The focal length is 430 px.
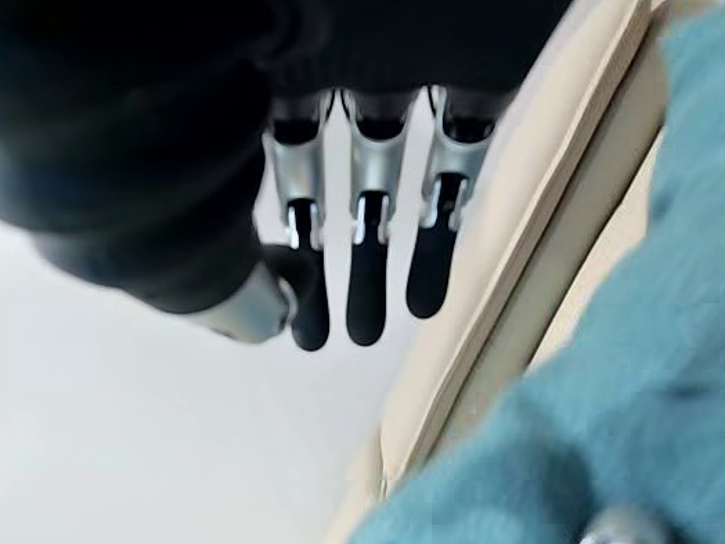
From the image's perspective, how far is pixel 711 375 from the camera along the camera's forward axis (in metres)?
0.10

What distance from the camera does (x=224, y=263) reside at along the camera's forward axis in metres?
0.08

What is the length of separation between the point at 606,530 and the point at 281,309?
0.08 m

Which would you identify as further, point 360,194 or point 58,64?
point 360,194

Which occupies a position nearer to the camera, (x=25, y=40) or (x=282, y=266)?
(x=25, y=40)

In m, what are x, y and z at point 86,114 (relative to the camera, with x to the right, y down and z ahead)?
(-0.032, -0.018, 0.051)

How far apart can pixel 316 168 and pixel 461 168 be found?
0.04 metres

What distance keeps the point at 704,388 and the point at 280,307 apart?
9.5cm

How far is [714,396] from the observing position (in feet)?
0.31

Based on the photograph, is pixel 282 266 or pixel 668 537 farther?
pixel 282 266

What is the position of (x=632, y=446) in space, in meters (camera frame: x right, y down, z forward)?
(0.058, 0.037, 0.094)

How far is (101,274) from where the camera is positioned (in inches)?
2.63

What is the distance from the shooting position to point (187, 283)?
0.07m

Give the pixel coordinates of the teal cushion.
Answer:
(641, 406)

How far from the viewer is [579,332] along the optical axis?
124 mm

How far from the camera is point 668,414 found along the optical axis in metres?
0.10

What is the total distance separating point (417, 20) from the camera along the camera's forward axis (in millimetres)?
69

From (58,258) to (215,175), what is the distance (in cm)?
2.7
